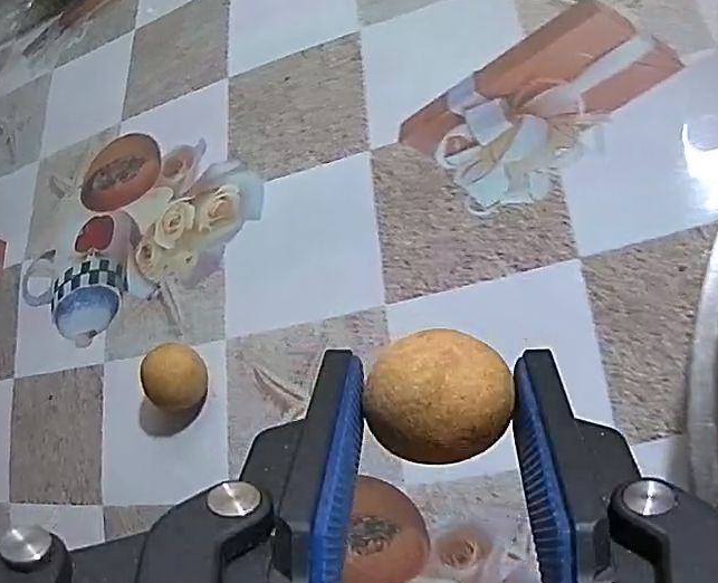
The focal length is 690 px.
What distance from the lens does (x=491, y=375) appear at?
0.11m

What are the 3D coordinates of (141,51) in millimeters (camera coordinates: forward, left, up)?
(337, 119, 124)

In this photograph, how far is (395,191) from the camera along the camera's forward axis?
0.801 feet

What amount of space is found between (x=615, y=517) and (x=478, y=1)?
22.9cm

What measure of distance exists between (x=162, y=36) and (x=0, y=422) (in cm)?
21.4

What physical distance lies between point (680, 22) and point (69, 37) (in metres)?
0.34

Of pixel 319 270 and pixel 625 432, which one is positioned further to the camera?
pixel 319 270

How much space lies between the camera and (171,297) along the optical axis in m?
0.28

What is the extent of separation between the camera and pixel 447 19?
0.26 meters

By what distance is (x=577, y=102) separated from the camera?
0.729ft

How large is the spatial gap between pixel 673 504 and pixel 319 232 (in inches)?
7.58

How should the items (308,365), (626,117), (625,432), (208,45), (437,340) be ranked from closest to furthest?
(437,340) → (625,432) → (626,117) → (308,365) → (208,45)

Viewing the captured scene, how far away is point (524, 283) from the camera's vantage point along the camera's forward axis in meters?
0.21

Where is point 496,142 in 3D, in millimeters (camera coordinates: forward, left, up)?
(232, -48, 52)

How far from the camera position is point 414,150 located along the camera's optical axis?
0.25 m

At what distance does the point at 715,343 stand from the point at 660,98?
97 millimetres

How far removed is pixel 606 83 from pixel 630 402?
0.11 metres

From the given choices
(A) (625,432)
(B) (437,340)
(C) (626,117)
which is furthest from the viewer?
(C) (626,117)

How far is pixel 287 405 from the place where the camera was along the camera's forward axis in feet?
0.78

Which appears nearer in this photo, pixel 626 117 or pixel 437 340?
pixel 437 340

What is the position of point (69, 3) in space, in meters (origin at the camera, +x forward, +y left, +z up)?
(0.404, 0.200, 0.185)

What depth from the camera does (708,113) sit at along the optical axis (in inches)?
7.86

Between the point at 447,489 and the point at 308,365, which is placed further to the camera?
the point at 308,365
